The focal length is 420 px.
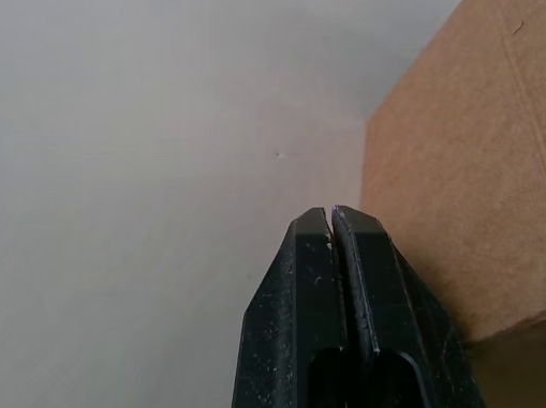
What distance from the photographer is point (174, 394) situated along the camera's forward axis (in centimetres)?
9.3

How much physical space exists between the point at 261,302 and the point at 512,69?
71mm

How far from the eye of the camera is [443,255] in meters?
0.080

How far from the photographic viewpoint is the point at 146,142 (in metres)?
0.126

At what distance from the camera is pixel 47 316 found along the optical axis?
0.316ft

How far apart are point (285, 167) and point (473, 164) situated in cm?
6.4

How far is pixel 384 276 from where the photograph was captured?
0.068 metres

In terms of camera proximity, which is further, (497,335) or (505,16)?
(505,16)

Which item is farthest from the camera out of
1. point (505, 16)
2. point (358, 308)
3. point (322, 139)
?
point (322, 139)

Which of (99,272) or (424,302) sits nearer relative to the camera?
(424,302)

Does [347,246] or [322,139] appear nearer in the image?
[347,246]

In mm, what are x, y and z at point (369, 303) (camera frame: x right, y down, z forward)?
(14, 15, 63)

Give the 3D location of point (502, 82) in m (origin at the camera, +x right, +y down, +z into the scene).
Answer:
(0.049, -0.026, 0.088)

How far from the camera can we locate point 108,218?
0.111 meters

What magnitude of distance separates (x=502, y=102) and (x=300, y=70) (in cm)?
9.5

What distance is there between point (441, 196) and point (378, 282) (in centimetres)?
3.3

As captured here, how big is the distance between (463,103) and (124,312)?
0.093 metres

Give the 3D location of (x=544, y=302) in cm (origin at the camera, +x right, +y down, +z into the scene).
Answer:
(4.0, 1.5, 6.1)

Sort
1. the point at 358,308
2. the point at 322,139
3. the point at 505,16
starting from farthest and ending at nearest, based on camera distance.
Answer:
the point at 322,139 > the point at 505,16 > the point at 358,308

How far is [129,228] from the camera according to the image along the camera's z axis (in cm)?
11.0

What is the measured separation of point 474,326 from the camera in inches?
2.63

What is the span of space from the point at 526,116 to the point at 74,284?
0.340 feet

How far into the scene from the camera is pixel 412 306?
2.54 inches
